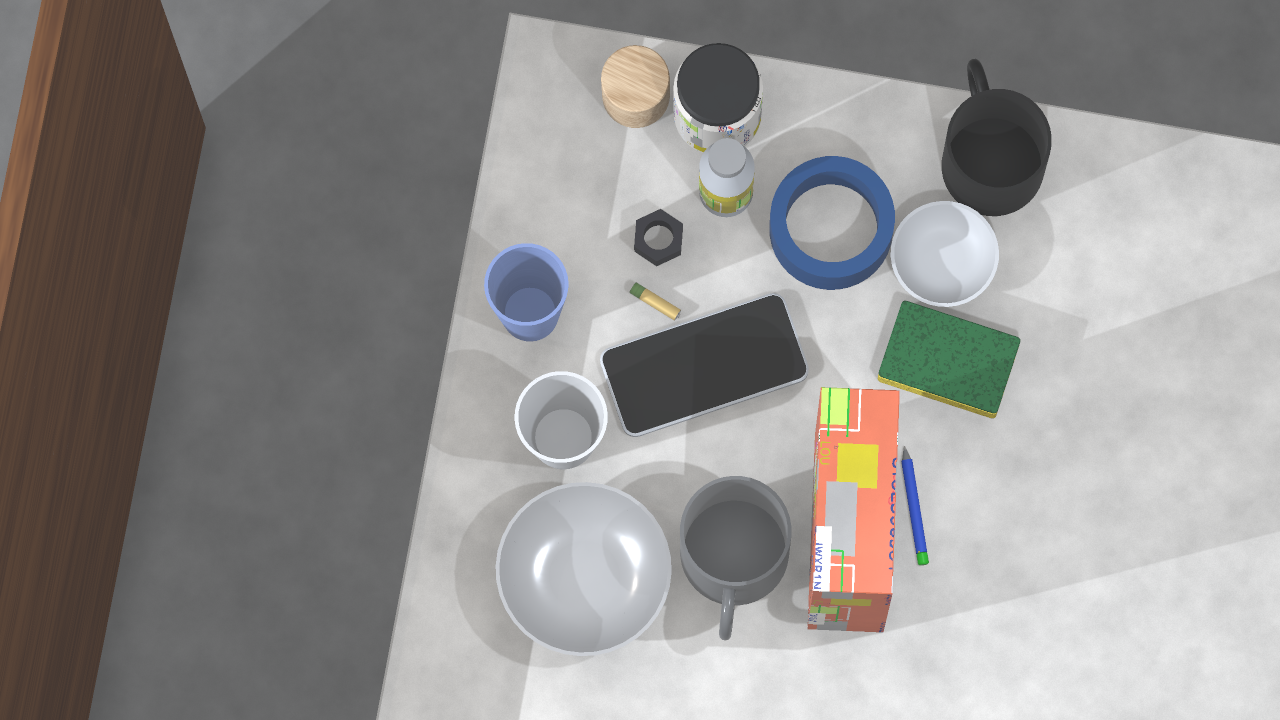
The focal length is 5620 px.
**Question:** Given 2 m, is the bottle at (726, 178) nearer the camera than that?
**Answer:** no

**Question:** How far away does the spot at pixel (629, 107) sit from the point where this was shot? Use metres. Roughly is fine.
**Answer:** 4.6 m

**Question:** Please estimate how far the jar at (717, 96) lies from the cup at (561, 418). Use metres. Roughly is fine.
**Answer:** 0.3 m

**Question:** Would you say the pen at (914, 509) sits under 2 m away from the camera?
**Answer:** no

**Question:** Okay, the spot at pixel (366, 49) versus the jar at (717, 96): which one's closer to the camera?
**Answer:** the jar at (717, 96)

